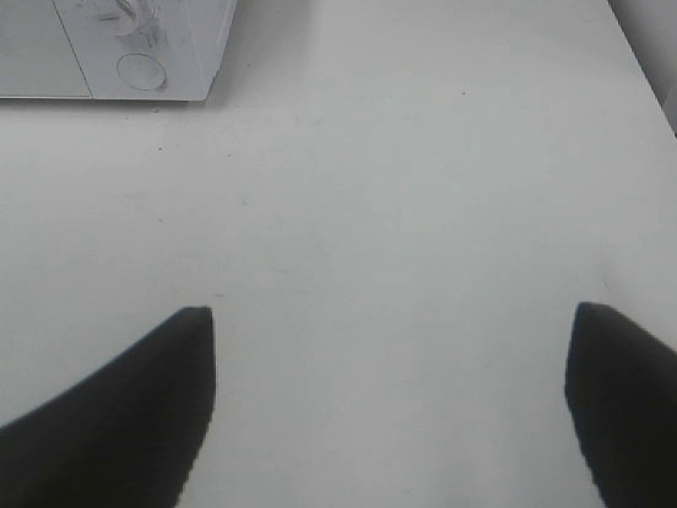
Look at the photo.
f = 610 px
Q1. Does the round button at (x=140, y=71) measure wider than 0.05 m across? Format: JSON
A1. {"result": false}

